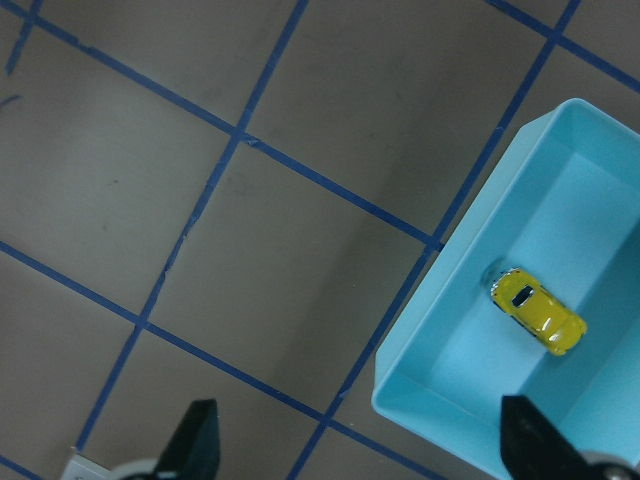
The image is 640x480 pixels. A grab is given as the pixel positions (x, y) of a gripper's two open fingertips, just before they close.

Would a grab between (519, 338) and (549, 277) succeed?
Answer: Yes

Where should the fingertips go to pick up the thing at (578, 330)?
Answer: [[511, 330], [555, 284]]

